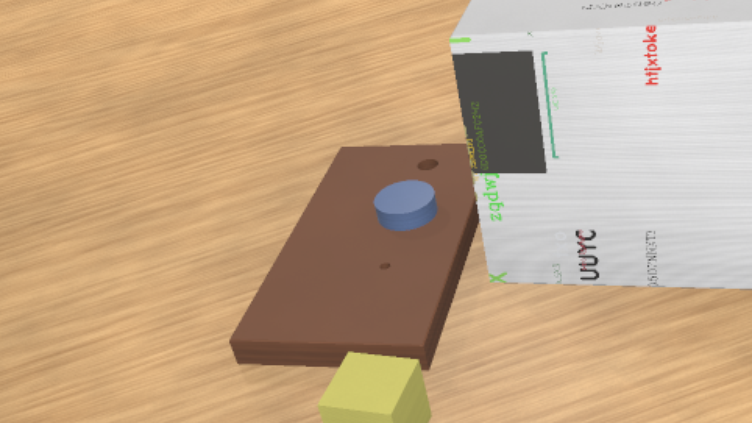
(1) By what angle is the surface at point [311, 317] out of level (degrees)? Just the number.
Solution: 0
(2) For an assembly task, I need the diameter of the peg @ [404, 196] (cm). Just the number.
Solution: 2.4
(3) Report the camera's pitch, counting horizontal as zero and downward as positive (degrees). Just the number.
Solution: 32
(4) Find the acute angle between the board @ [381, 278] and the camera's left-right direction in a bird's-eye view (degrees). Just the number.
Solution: 74
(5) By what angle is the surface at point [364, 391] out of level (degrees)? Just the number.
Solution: 0
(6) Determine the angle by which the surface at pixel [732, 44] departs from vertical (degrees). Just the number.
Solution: 0
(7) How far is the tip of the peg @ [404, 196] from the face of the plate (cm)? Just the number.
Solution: 0.8
